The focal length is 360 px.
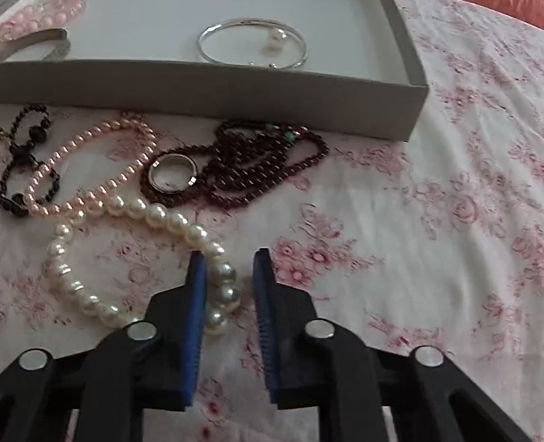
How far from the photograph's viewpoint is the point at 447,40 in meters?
0.242

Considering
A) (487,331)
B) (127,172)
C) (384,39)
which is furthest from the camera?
(384,39)

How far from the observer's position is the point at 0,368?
0.324ft

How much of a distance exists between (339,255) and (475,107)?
146 mm

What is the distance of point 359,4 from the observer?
256 millimetres

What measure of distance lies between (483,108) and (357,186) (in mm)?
121

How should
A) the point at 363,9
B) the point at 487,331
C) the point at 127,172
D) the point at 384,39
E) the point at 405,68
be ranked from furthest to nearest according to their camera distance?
1. the point at 363,9
2. the point at 384,39
3. the point at 405,68
4. the point at 127,172
5. the point at 487,331

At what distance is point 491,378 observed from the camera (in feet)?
0.365

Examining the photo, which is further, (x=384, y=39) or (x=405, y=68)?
(x=384, y=39)

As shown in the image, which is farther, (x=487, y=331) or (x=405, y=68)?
(x=405, y=68)

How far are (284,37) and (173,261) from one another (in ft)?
0.546

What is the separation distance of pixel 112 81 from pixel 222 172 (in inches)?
2.90

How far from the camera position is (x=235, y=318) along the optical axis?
4.82 inches

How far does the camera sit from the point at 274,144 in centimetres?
16.0

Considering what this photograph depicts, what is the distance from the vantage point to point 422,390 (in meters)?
0.064

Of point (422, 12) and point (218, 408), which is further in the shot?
point (422, 12)

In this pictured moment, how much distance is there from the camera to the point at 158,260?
0.132 metres

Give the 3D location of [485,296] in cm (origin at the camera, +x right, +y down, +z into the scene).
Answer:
(9.1, 3.4, 13.0)

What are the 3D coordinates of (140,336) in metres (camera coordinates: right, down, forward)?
(-0.029, 0.027, 0.075)

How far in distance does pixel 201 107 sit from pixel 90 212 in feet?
0.239

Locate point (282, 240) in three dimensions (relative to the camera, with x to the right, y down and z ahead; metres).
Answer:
(0.004, 0.008, 0.140)

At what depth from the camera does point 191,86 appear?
154 millimetres

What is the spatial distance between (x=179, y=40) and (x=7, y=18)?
7.28 inches
